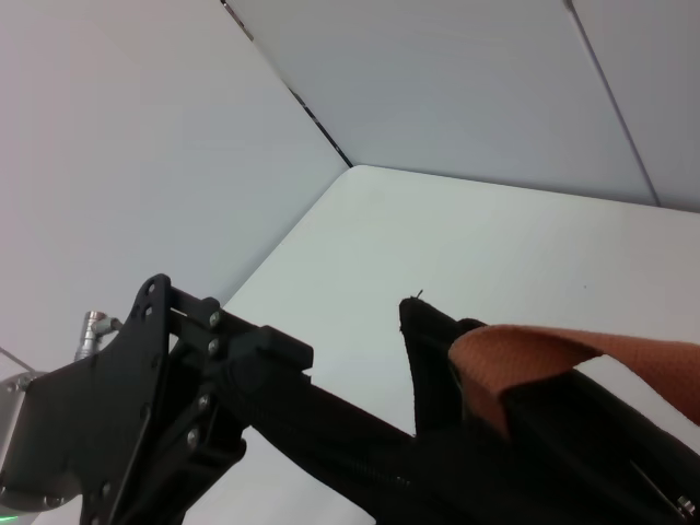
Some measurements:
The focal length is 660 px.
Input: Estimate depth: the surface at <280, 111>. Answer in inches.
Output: 29.0 inches
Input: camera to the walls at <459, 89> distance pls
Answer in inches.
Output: 20.4 inches
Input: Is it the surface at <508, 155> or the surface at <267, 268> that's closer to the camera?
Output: the surface at <508, 155>
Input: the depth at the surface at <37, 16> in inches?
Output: 23.2 inches
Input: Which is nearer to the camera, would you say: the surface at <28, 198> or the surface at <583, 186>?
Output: the surface at <583, 186>
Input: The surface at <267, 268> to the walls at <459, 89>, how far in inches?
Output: 12.4 inches
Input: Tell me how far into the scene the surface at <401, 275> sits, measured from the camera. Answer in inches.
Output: 23.2 inches
